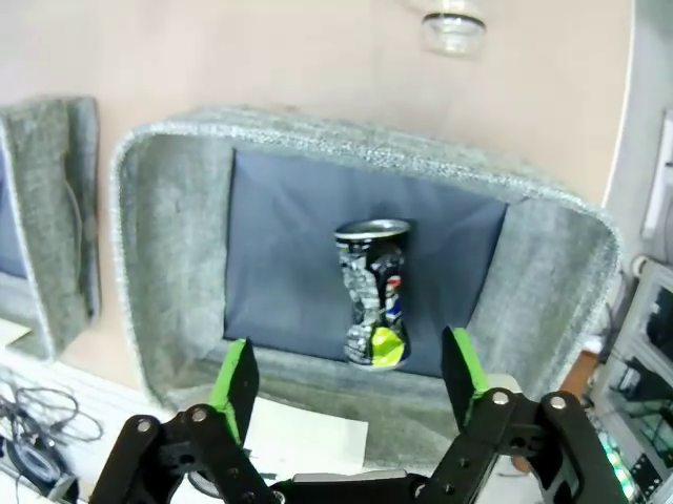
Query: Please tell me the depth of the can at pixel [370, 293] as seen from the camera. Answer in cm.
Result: 25.6 cm
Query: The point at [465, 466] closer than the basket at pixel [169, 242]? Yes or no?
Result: yes
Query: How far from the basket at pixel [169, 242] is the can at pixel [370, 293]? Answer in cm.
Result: 14.5 cm
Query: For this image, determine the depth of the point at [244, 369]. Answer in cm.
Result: 12.8 cm
